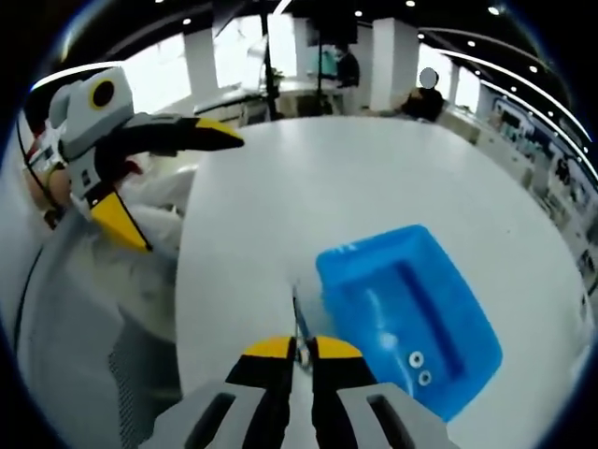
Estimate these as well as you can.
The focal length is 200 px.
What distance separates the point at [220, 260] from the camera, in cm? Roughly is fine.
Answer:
23 centimeters
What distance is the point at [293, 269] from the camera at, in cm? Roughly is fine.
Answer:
22 centimeters
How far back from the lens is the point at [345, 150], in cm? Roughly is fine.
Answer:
43 centimeters
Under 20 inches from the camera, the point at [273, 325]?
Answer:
yes
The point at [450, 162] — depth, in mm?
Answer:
429 millimeters
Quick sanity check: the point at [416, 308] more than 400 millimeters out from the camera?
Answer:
no
